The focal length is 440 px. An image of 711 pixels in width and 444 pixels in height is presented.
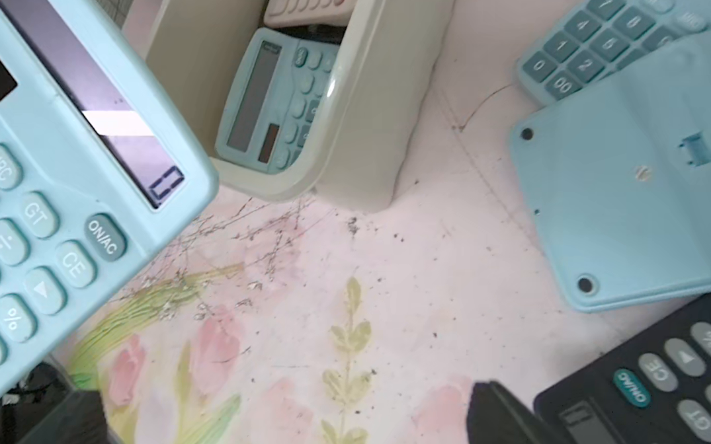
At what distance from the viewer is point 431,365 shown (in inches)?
13.14

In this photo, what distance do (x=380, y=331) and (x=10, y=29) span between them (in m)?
0.294

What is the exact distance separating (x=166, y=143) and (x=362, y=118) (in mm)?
158

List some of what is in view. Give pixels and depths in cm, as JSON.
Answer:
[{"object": "smooth plastic storage box", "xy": [401, 32], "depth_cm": 29.2}, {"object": "table", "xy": [338, 319], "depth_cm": 37.1}, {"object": "plastic calculator", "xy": [11, 180], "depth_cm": 13.9}]

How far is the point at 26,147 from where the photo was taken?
0.140 meters

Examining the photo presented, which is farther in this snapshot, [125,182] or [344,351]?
[344,351]

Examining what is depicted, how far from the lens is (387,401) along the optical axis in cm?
34.2

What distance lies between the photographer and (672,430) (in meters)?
0.255

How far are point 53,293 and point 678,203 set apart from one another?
0.294 meters

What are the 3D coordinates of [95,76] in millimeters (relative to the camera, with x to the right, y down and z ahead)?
(-88, -46, 134)

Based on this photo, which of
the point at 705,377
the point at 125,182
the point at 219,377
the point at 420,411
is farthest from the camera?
the point at 219,377

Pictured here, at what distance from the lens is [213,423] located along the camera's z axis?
1.327ft

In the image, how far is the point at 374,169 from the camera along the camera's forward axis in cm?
31.6

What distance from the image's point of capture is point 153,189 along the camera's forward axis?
14.2cm

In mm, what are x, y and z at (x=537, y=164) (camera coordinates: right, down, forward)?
(115, -37, 310)

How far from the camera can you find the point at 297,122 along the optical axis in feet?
1.209

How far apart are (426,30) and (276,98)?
134 mm
